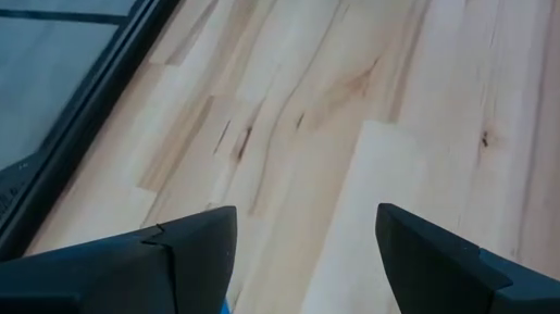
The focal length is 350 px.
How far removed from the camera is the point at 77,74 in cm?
190.7

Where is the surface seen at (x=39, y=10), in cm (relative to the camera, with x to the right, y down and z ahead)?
(-166.6, -101.7, 239.1)

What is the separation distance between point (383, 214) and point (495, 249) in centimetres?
12.4

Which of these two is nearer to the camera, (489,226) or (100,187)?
(489,226)

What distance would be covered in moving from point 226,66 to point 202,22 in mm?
72

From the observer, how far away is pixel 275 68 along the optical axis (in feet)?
0.94

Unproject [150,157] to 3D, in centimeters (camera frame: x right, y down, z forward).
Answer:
(-10.6, 0.0, 28.5)

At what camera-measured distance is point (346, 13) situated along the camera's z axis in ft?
0.96

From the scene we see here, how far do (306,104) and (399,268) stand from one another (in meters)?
0.19

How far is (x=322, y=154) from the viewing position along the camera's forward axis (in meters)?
0.24

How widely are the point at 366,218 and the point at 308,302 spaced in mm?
59

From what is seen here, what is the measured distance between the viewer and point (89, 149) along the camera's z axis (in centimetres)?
31.0

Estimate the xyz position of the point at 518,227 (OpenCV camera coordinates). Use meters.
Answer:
(0.125, 0.037, 0.186)

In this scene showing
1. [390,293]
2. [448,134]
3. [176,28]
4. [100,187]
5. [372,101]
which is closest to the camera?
[390,293]

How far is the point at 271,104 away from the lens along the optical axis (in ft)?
0.89

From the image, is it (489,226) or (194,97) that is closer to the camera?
(489,226)

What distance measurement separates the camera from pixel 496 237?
0.19 meters

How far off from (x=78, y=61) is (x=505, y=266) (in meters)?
2.30

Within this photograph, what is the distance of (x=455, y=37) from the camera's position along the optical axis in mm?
251

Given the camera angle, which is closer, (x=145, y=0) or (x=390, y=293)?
(x=390, y=293)

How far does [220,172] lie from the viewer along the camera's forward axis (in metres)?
0.26

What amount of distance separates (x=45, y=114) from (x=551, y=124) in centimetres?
215.7

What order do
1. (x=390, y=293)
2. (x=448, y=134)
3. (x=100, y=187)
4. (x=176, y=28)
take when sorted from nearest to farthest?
1. (x=390, y=293)
2. (x=448, y=134)
3. (x=100, y=187)
4. (x=176, y=28)
